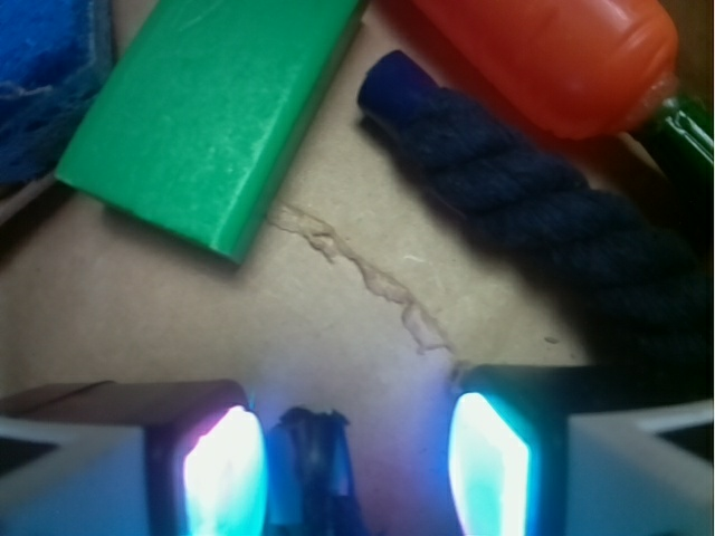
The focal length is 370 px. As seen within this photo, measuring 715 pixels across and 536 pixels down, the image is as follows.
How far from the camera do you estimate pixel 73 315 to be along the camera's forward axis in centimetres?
6.4

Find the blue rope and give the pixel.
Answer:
[535, 197]

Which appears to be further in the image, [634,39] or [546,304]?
[546,304]

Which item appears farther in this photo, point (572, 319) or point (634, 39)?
point (572, 319)

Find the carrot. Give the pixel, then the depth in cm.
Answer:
[559,57], 5.5 cm

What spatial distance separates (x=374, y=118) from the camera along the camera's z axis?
7.0 centimetres

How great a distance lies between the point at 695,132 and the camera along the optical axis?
53 millimetres

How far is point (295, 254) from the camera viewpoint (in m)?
0.07

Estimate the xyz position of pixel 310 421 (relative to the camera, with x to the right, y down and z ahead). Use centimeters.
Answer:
(-0.5, 2.6, 6.4)

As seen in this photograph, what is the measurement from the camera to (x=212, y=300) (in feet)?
0.22

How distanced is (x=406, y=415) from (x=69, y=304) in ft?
0.21

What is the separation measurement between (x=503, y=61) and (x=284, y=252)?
5.2 centimetres

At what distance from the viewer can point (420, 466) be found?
6.3cm

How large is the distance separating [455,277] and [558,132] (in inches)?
1.25

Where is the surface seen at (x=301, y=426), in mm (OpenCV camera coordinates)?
(-7, 27, 64)

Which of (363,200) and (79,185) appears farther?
(363,200)

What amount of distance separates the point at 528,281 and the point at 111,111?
0.08 m

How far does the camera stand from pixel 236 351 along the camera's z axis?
0.214 feet

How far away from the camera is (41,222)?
6.7cm
